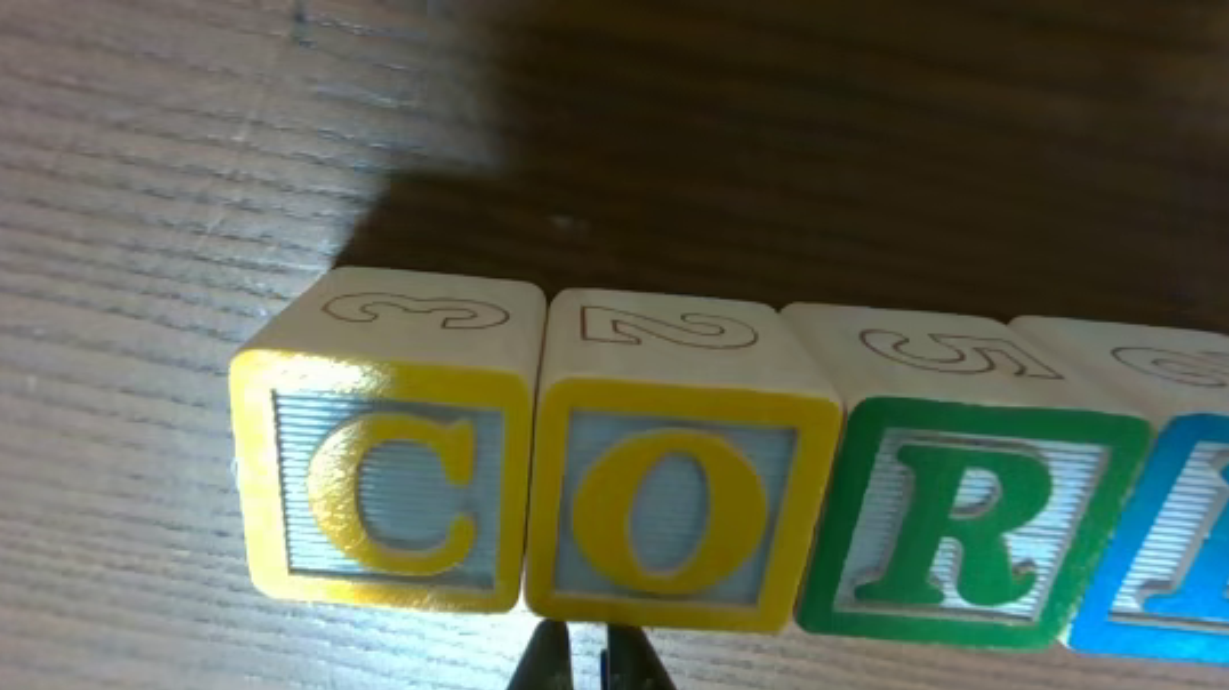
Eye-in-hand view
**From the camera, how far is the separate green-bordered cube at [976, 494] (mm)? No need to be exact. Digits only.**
73

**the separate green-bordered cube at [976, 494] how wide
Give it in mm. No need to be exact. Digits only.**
29

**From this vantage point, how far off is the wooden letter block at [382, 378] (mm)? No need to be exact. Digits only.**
69

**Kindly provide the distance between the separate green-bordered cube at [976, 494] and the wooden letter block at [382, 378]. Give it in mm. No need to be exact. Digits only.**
59

